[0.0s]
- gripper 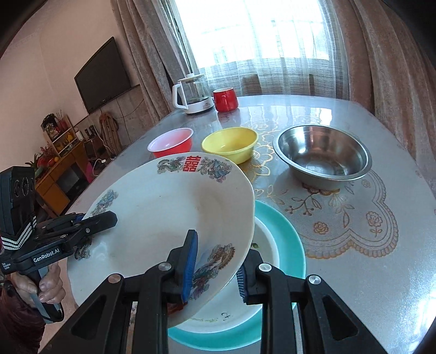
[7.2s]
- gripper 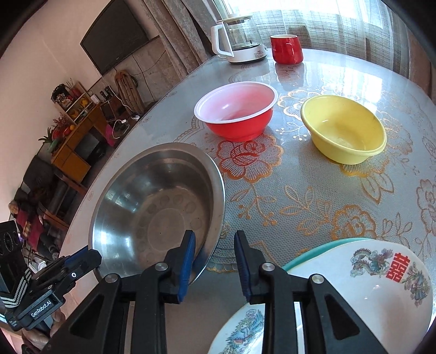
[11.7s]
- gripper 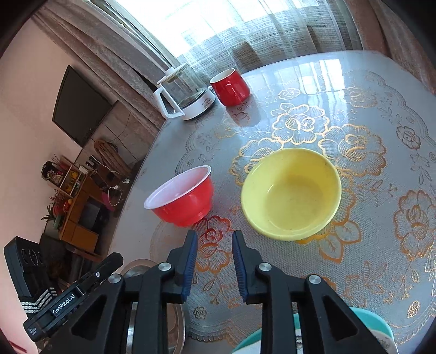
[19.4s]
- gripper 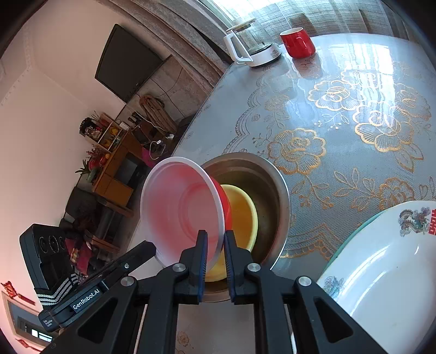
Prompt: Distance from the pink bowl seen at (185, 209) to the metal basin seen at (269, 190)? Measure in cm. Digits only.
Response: 10.0

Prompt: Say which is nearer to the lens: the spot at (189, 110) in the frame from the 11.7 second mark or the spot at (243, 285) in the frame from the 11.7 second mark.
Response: spot at (243, 285) in the frame from the 11.7 second mark

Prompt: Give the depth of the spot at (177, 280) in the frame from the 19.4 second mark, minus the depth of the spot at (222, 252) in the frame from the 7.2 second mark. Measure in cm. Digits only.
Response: -8.6

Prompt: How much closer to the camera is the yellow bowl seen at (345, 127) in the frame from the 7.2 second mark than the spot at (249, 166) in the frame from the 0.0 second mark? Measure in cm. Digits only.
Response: 14.1

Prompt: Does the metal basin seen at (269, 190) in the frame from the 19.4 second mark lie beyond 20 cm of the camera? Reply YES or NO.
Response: NO

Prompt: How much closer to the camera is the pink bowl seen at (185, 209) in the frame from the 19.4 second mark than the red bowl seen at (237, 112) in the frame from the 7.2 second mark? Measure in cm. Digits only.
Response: 5.2

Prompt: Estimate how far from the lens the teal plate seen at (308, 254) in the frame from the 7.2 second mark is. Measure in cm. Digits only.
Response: 11.8

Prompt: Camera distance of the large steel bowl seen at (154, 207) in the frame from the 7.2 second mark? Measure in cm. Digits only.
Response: 20.5

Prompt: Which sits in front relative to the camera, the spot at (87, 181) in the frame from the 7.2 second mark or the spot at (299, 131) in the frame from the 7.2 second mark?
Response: spot at (299, 131) in the frame from the 7.2 second mark

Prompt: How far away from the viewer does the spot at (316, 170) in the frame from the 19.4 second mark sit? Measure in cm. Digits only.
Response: 18.4

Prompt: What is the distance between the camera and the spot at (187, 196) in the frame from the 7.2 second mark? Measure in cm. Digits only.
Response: 19.6

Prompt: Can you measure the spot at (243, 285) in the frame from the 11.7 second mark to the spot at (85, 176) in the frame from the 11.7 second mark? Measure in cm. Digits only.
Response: 293.8

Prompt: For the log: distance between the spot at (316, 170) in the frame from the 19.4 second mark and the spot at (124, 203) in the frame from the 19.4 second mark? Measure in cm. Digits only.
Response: 279.8

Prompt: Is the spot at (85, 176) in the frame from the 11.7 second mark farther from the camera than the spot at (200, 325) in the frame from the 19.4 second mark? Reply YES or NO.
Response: YES

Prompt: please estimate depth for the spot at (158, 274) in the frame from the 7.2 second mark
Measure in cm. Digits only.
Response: 7.2

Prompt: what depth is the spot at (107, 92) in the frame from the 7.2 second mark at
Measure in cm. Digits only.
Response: 162.6

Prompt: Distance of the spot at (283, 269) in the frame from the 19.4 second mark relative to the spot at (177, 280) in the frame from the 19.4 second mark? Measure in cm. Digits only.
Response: 13.0

